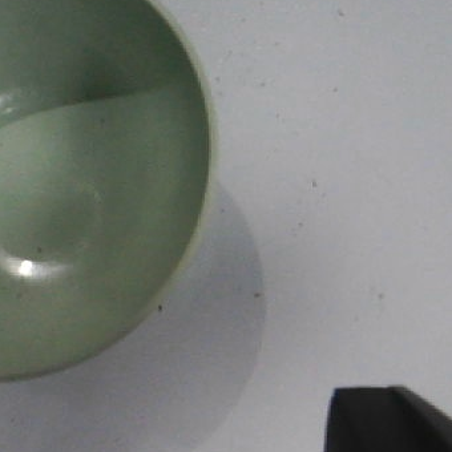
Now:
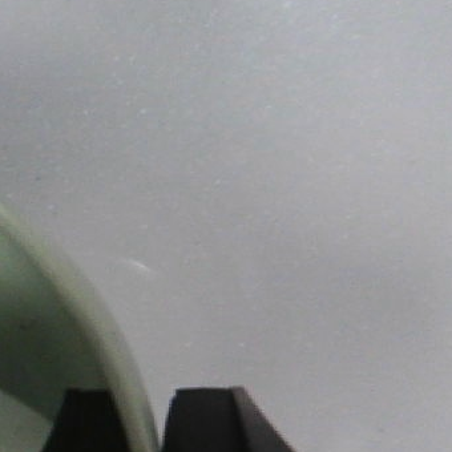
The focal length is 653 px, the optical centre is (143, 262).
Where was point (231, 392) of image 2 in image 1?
on the gripper
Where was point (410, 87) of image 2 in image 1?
out of view
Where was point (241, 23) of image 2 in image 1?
out of view
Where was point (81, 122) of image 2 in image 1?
out of view
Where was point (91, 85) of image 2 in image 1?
out of view
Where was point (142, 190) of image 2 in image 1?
out of view
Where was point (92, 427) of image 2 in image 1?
on the gripper
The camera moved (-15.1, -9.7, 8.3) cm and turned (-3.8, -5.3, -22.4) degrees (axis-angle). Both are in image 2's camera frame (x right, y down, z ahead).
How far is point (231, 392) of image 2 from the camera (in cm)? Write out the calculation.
Match in image 1: it moves with the camera, so can't triangulate
Estimated depth ≈ 11.3 cm
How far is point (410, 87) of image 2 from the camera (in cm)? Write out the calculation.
Match in image 1: out of view, so can't triangulate
Estimated depth ≈ 19.8 cm
